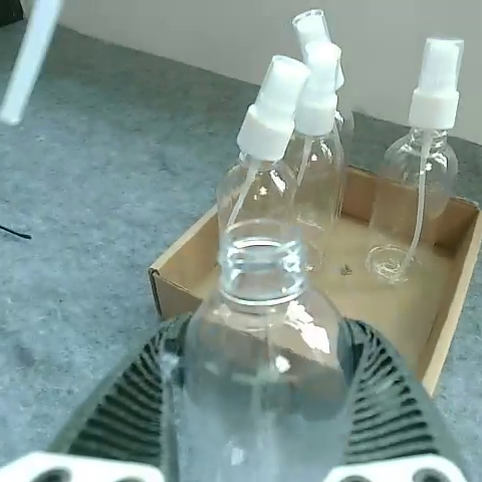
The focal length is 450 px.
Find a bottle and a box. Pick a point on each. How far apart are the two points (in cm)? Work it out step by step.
Bottle: at (417, 171), depth ≈ 24.4 cm
Box: at (419, 326), depth ≈ 26.8 cm
Difference across the image ≈ 8.9 cm
Depth difference = 26.8 - 24.4 = 2.4 cm
Distance = √(difference across the image² + depth difference²) = √(8.9² + 2.4²) = 9.2 cm
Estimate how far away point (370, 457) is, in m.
0.079
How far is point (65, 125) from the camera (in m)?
0.429
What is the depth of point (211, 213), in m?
0.276
